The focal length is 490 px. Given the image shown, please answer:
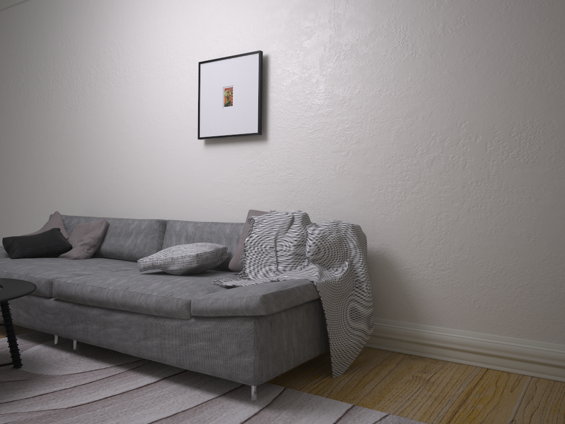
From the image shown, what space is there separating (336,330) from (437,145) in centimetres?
118

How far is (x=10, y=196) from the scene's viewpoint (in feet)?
17.0

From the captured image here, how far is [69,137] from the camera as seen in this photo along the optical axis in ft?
15.2

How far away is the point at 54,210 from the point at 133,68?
1.68 meters

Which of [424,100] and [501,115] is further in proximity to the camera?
[424,100]

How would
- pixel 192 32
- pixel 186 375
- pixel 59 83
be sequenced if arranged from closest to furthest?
pixel 186 375 → pixel 192 32 → pixel 59 83

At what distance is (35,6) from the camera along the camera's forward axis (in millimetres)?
4910

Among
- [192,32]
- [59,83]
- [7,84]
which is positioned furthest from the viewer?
[7,84]

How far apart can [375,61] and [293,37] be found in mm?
642

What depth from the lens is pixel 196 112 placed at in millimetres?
3757

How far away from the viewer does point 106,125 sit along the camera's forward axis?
171 inches

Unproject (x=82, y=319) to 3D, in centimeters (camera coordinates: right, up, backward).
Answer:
(-119, -58, -264)

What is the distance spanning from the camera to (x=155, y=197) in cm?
401

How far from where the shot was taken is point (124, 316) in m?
2.46

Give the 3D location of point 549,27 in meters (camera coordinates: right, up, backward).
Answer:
(1.25, 0.93, -2.47)

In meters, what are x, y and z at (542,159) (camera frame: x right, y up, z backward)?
(1.22, 0.27, -2.49)

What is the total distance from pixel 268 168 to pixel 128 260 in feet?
4.51

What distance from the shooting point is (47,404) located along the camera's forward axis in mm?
2065

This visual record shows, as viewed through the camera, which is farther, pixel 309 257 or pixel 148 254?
pixel 148 254

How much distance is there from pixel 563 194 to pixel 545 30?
0.84 m

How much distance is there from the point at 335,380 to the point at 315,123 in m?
1.61

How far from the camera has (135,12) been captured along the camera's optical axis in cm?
412

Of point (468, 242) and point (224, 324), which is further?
point (468, 242)
